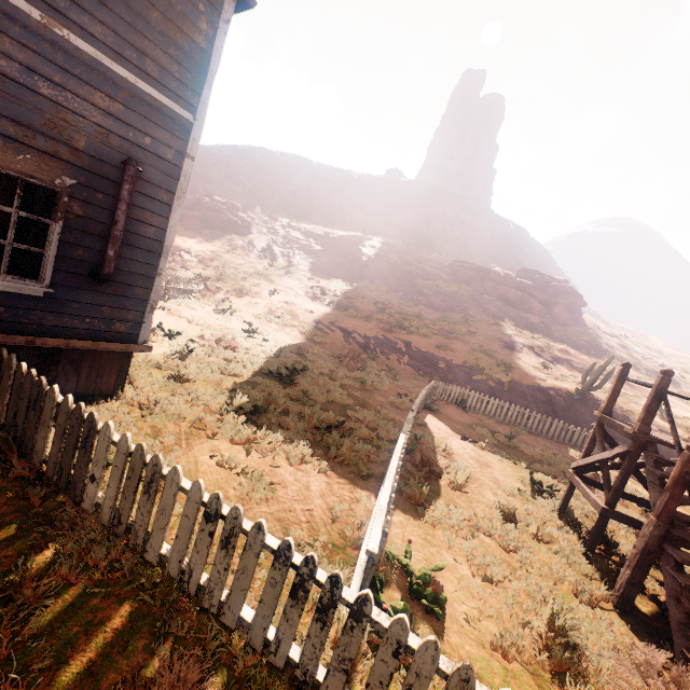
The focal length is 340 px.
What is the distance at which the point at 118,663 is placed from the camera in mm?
2564

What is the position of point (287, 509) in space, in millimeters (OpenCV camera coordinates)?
(-812, 2314, 4855)

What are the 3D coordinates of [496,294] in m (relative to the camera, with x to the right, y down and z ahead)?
(18.17, -6.01, 41.38)

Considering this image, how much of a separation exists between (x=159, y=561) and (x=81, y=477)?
1.31 meters

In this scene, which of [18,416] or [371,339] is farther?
[371,339]

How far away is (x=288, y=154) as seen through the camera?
6538 centimetres

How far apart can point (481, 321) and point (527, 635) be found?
32307mm

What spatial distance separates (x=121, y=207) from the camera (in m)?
5.00

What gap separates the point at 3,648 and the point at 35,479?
2029 mm

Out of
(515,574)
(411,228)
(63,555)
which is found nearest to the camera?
(63,555)

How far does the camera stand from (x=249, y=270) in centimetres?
3209

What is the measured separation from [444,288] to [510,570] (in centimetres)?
3652

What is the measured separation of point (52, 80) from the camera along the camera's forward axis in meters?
4.39

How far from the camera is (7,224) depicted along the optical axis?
1151 cm

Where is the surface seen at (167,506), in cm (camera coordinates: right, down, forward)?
(-168, 153, 328)

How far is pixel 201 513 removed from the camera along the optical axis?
14.0ft

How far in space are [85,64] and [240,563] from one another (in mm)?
6381

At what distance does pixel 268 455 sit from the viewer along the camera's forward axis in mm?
6004

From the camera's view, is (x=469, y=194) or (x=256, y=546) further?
(x=469, y=194)

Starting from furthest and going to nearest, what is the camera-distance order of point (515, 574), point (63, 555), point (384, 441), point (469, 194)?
point (469, 194), point (384, 441), point (515, 574), point (63, 555)

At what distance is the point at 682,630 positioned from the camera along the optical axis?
160 inches

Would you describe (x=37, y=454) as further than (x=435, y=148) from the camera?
No

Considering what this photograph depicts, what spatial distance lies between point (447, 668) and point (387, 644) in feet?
1.37
